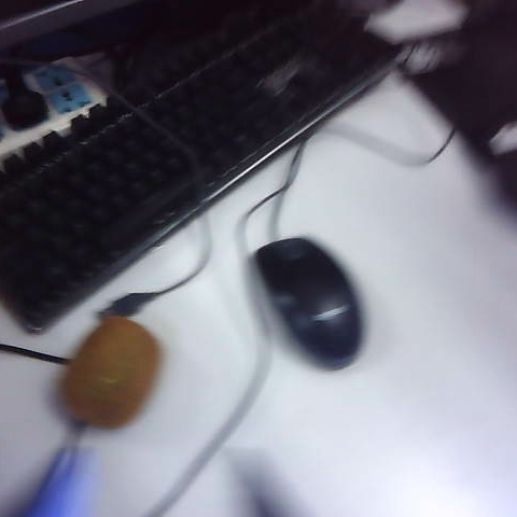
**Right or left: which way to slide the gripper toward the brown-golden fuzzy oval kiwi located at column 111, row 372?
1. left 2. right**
1

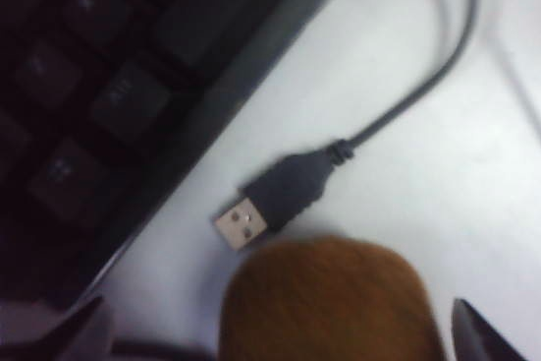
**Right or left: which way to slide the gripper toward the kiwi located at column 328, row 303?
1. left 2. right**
2

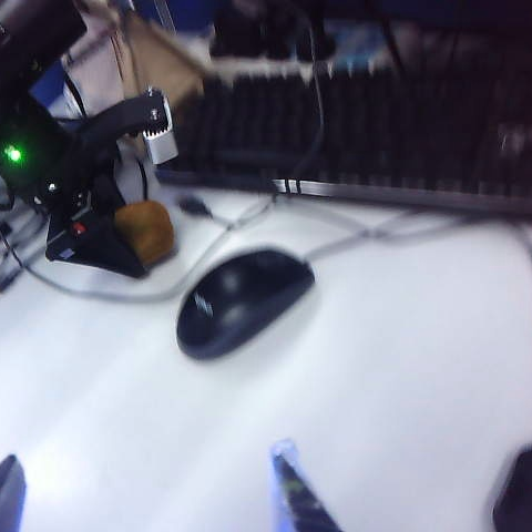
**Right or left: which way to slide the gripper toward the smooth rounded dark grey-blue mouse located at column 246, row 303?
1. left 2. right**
2

